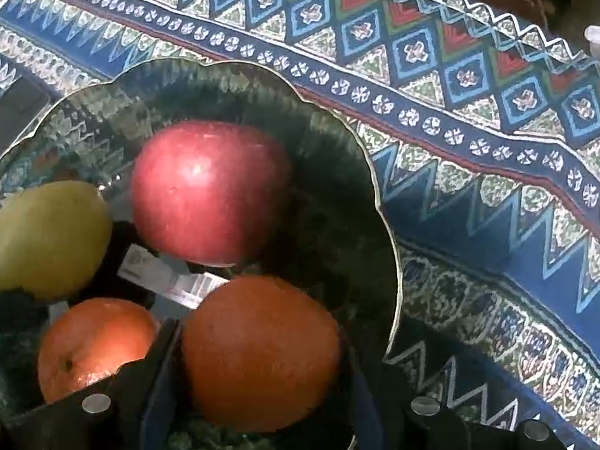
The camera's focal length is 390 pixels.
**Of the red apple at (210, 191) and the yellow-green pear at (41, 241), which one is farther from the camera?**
The yellow-green pear

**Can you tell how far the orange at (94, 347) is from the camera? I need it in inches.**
5.5 in

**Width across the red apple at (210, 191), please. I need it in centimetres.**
6.9 cm

